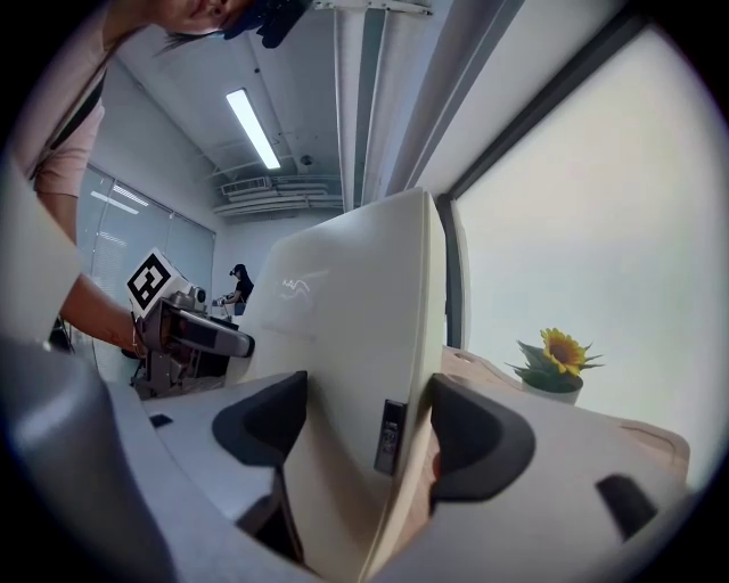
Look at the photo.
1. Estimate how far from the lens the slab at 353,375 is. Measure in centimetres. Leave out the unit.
8.4
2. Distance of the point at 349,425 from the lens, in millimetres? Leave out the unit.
76
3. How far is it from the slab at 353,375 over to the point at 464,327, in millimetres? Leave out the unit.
1309
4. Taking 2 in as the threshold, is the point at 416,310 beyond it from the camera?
yes
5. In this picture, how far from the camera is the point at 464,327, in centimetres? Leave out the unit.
115.6
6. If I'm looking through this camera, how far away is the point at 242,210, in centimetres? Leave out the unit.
275.3
